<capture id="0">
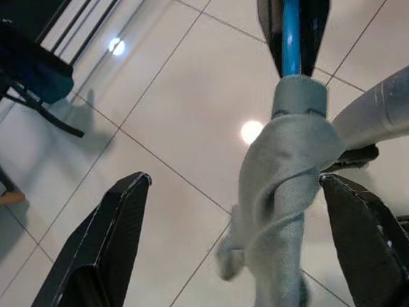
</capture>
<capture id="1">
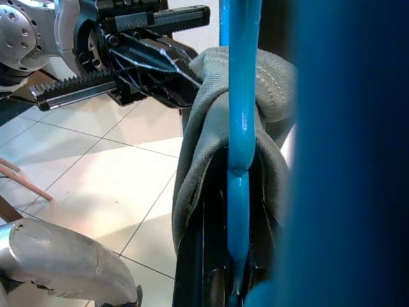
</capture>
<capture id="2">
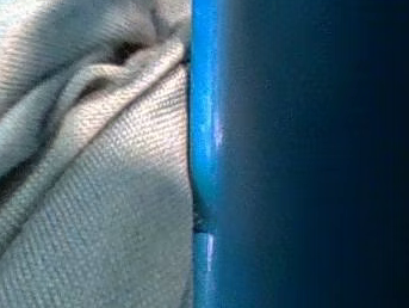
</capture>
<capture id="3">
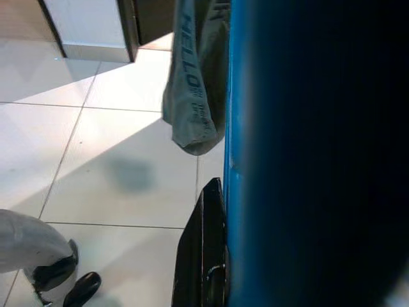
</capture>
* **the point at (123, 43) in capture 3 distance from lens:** 114cm
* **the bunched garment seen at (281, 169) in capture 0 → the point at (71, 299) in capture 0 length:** 8cm
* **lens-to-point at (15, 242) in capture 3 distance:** 39cm
